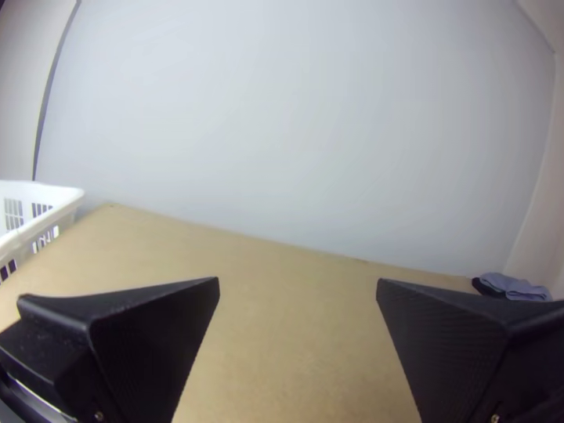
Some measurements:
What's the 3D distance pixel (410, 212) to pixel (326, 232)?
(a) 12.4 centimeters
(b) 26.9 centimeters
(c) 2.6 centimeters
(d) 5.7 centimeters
b
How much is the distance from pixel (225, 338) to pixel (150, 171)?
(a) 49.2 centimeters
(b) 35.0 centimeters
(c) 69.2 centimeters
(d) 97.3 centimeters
a
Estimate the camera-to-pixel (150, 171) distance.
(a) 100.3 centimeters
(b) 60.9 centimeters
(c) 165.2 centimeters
b
